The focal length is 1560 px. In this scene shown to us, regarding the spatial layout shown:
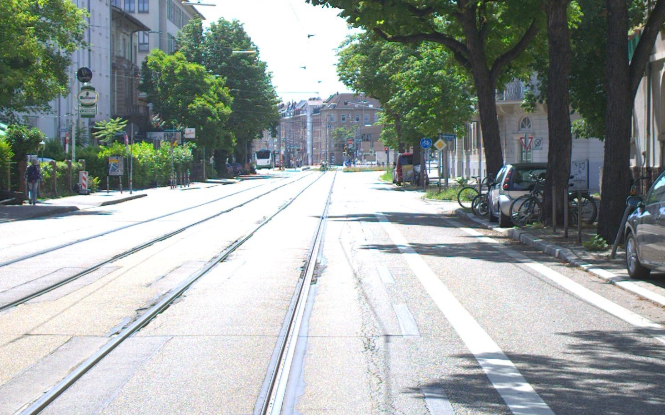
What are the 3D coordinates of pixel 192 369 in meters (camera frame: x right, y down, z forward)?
(-1.00, 1.15, 11.13)

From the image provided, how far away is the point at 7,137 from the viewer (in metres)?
54.2

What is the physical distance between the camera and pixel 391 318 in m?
14.6

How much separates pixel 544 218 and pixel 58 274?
50.1 ft

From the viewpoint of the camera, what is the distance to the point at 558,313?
50.2ft

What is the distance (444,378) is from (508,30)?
34.8 metres

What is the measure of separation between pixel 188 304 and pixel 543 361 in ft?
17.6

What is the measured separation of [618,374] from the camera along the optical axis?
11.3 meters

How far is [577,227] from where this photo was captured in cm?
2931

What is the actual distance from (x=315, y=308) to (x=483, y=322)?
2.18m

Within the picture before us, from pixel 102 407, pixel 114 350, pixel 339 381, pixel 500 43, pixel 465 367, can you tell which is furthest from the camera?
pixel 500 43

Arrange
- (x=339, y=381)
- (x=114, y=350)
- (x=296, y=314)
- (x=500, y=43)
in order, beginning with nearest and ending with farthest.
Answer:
(x=339, y=381), (x=114, y=350), (x=296, y=314), (x=500, y=43)

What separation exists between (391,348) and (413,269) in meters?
8.08

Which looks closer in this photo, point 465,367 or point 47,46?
point 465,367

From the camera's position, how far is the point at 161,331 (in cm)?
1347

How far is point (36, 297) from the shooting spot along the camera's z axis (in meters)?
17.2

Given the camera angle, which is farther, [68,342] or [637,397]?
[68,342]

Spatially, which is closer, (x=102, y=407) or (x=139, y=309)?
(x=102, y=407)

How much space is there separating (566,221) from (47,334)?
19.0 m

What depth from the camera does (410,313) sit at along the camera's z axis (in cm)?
1493

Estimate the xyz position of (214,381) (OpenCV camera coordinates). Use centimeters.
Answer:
(-80, 117, 1059)

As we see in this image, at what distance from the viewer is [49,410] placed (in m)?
9.50

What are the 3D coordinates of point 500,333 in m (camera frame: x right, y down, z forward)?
(1.44, 1.08, 13.39)
